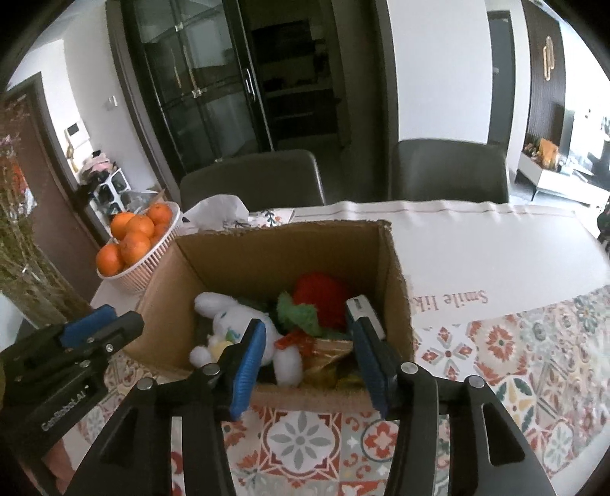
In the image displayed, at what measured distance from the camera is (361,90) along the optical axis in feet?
3.593

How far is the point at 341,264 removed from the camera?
25.1 centimetres

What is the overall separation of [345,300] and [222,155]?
147.2 cm

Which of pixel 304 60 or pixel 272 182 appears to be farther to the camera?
pixel 304 60

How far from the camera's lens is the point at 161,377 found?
11.11 inches

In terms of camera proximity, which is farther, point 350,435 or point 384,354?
point 350,435

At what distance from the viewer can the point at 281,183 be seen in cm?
50.2

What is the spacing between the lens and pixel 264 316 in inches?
9.48

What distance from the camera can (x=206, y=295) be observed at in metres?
0.260

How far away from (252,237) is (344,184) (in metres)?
1.601

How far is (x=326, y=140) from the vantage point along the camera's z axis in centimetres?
260.3

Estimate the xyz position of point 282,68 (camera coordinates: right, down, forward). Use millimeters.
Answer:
(-326, -2410, 2160)

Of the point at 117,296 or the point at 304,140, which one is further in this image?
the point at 304,140

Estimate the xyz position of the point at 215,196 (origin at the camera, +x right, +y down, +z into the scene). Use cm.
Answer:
(-15.9, -11.3, 36.7)

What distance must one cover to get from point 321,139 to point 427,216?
264.1 centimetres

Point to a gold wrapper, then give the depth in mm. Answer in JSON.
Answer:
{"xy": [327, 355], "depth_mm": 223}

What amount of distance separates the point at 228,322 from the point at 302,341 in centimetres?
7.9

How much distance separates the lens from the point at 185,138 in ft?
4.127
